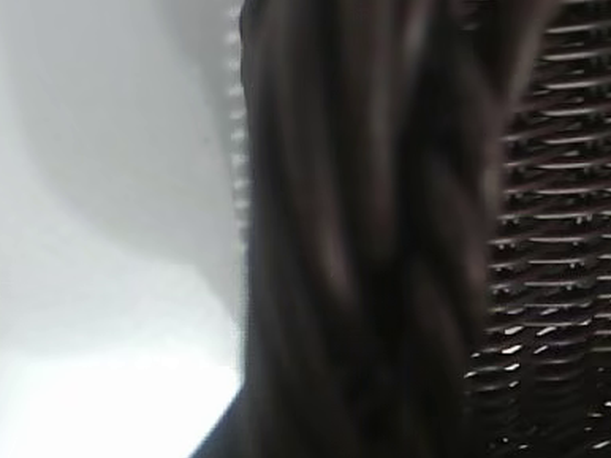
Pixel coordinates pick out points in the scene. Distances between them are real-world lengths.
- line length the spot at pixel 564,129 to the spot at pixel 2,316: 14 cm
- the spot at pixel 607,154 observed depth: 20 cm
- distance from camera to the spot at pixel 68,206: 20 cm
